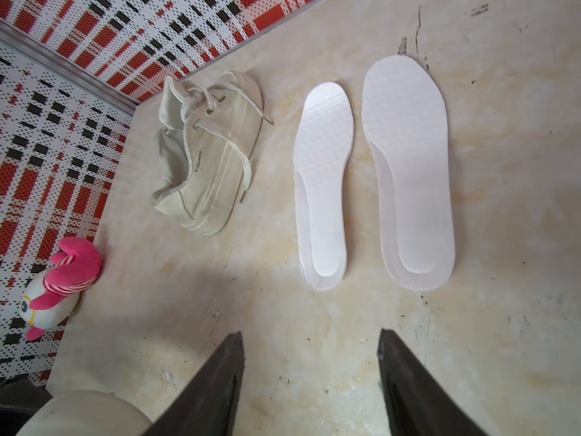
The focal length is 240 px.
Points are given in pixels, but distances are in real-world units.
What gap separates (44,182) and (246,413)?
0.711 m

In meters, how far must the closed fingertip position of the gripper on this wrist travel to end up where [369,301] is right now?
0.151

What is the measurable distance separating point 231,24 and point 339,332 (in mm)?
584

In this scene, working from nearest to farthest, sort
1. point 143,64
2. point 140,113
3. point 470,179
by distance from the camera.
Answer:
point 470,179
point 143,64
point 140,113

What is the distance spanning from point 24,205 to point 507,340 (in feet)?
2.913

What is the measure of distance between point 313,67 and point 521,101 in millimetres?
258

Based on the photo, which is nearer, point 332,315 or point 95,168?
point 332,315

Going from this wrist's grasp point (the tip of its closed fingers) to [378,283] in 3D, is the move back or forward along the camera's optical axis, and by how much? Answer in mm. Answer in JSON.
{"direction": "forward", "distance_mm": 132}

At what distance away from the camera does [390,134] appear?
254mm

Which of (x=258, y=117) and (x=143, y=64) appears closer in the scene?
(x=258, y=117)

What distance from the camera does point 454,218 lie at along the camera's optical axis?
203 millimetres

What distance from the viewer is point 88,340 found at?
52.0 centimetres

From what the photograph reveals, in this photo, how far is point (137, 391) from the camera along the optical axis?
38.8 centimetres

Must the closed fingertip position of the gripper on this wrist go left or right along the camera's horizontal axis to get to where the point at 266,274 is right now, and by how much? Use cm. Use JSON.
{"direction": "left", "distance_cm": 3.6}

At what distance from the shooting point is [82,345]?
0.527 meters

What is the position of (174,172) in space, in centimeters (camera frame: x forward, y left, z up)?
(36.3, 16.5, 6.1)

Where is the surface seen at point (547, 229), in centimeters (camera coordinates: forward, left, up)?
(16.6, -19.0, -0.8)

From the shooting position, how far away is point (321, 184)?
0.955ft

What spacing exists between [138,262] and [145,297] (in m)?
0.076

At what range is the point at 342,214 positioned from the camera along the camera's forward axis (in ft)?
0.870

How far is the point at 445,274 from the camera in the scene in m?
0.187

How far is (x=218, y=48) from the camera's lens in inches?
22.54

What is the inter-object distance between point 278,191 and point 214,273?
146mm

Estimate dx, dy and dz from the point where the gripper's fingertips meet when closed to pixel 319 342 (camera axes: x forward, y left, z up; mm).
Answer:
(150, -22, -67)

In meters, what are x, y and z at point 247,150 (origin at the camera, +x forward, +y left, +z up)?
(0.374, 0.064, 0.095)

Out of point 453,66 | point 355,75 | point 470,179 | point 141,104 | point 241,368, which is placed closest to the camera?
point 241,368

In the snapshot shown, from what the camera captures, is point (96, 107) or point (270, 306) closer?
point (270, 306)
